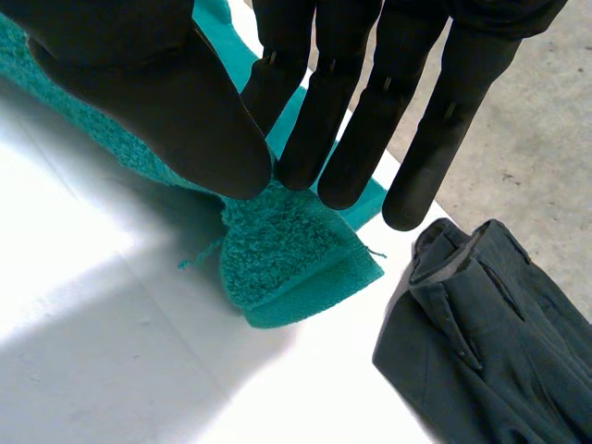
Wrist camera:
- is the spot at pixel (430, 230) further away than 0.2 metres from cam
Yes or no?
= Yes
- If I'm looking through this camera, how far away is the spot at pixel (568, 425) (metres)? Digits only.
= 0.217
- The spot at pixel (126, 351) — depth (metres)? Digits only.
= 0.150
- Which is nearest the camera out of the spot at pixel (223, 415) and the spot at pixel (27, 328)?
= spot at pixel (27, 328)
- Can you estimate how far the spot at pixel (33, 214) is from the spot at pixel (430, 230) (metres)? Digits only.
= 0.332
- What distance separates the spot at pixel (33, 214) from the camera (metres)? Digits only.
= 0.163
